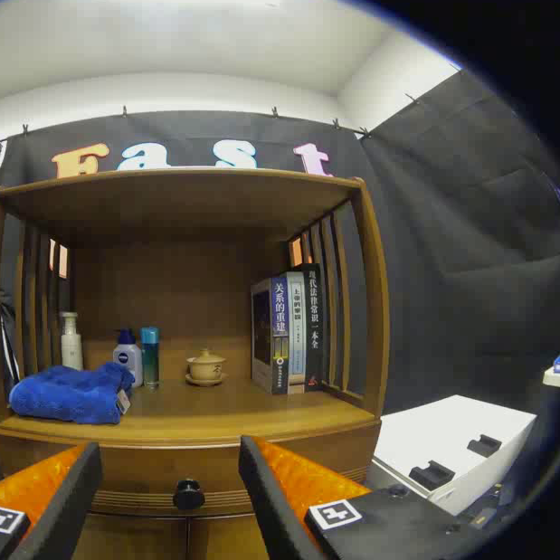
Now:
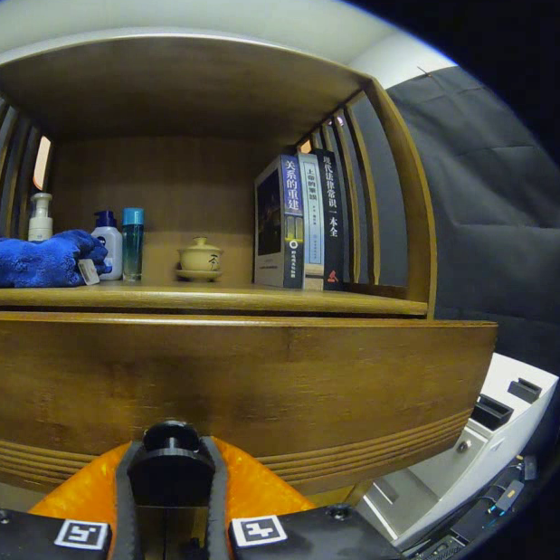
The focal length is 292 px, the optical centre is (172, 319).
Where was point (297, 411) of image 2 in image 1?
hidden
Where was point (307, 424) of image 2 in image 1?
hidden
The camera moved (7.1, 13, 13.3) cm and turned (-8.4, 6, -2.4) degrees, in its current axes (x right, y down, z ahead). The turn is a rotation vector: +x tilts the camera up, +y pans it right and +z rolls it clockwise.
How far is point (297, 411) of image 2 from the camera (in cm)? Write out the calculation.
Same point in image 1: hidden, so can't triangulate
Depth ≈ 14.6 cm
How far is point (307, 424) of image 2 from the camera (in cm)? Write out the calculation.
Same point in image 1: hidden, so can't triangulate
Depth ≈ 14.8 cm
